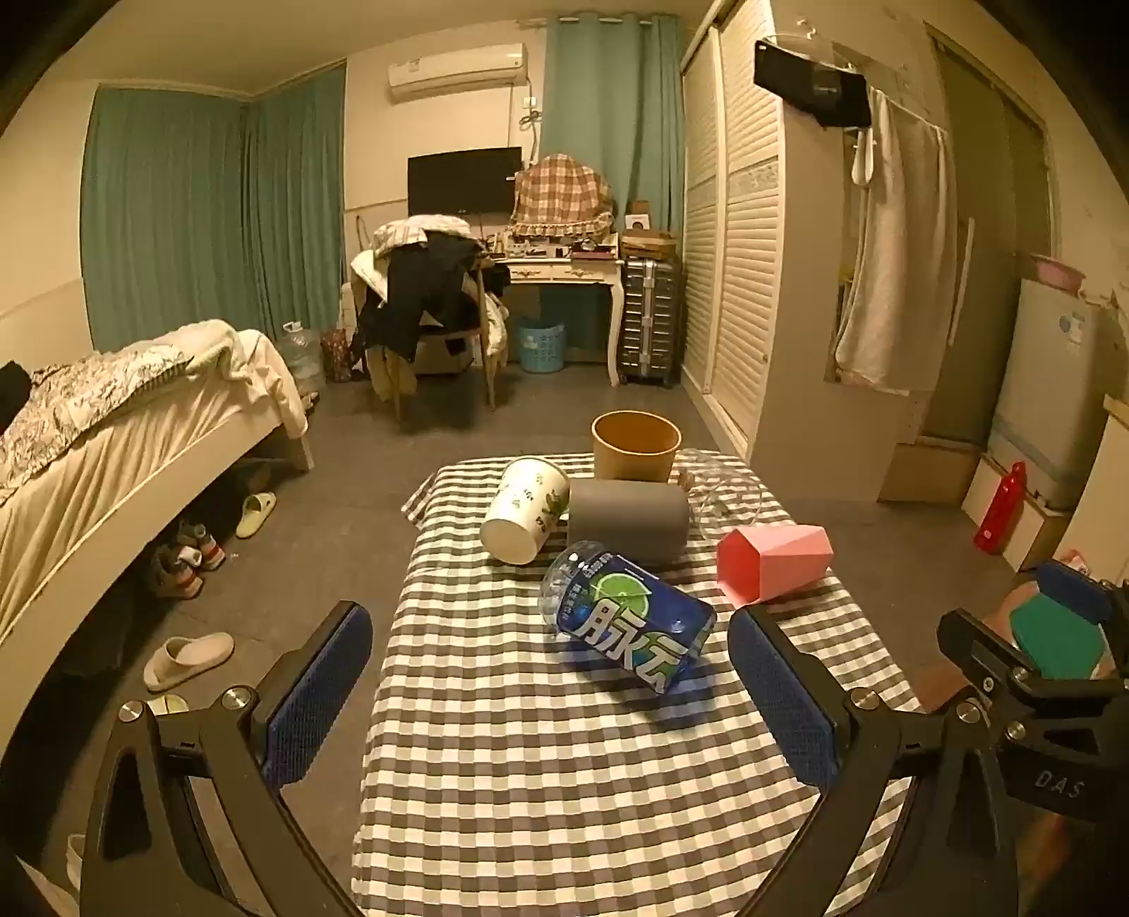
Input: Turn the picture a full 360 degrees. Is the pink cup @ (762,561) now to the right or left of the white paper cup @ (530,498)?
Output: Right.
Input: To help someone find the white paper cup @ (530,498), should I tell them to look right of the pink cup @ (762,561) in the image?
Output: No.
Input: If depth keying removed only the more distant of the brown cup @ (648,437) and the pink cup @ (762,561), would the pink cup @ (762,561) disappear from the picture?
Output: No.
